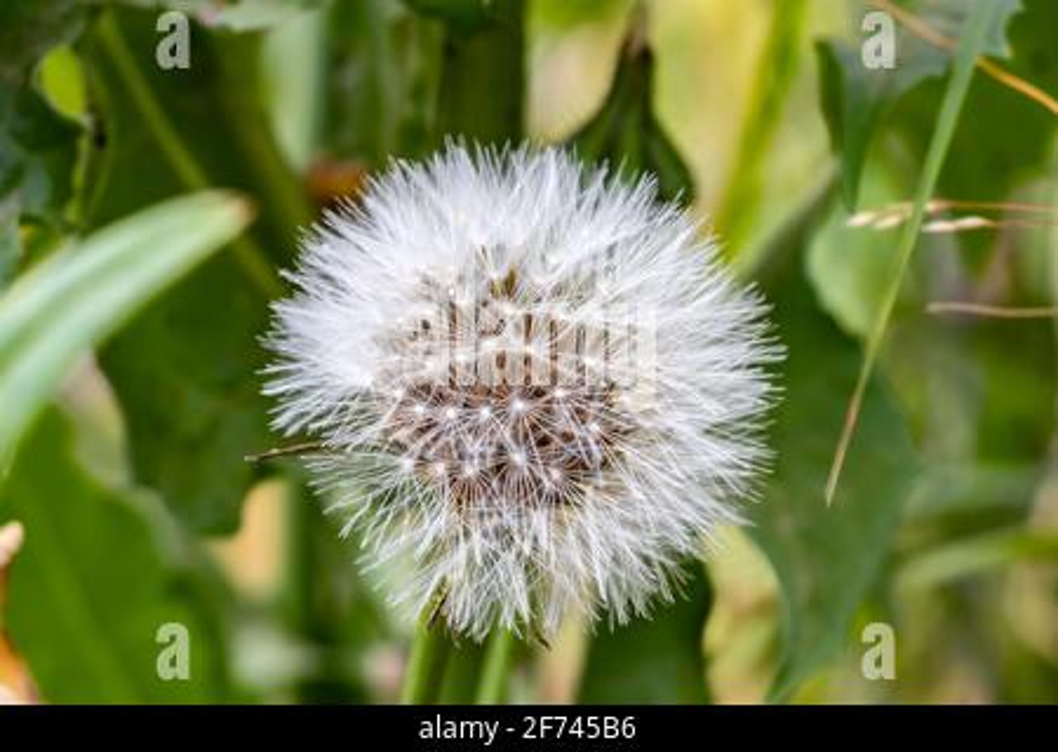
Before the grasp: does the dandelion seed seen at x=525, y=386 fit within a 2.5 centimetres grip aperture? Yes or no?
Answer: No.
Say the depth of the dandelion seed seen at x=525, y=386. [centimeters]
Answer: About 23.8 centimetres.
